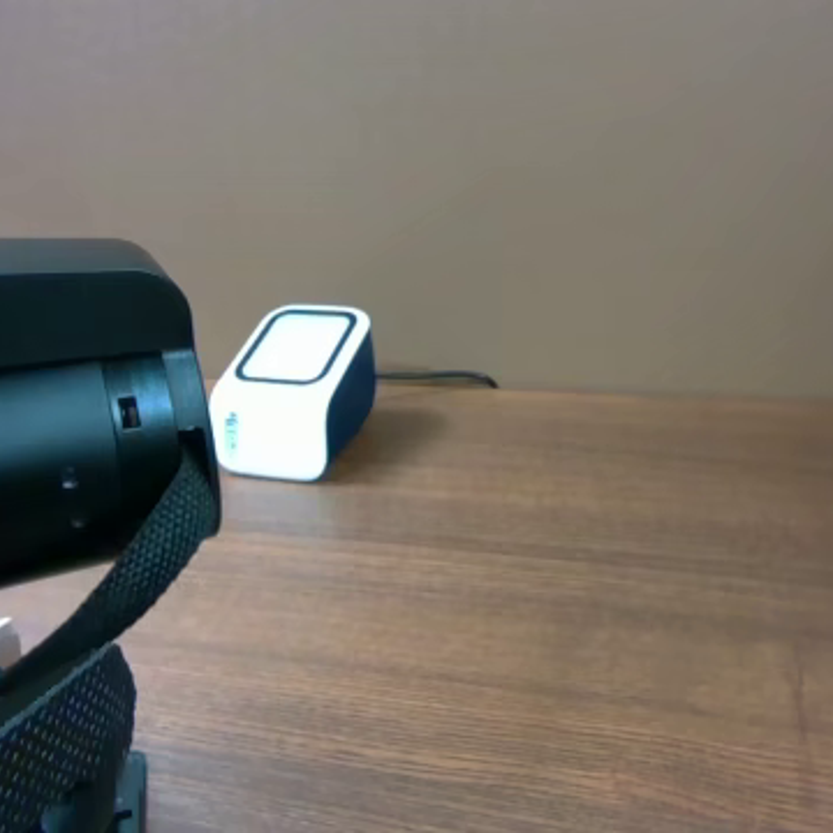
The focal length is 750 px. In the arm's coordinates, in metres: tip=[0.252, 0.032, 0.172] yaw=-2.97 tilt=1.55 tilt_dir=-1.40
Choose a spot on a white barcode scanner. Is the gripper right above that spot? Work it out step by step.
White barcode scanner: at (295, 389)
Spot straight below the gripper: below the image
Error right in the image: about -0.139 m
Error up in the image: about 0.387 m
Image right, in the arm's axes = (cos(yaw), sin(yaw)) = (cos(-2.97), sin(-2.97)) = (-0.985, -0.171)
Image up, in the arm's axes = (-sin(yaw), cos(yaw)) = (0.171, -0.985)
Move = error right * image right + error up * image up = -0.139 * (-0.985, -0.171) + 0.387 * (0.171, -0.985) = (0.203, -0.357) m
Target = tip + move = (0.252, 0.032) + (0.203, -0.357) = (0.455, -0.325) m
Distance to move = sqrt(0.203^2 + (-0.357)^2) = 0.411 m
Lined up (within 0.02 m)? 0.411 >= 0.02, so no
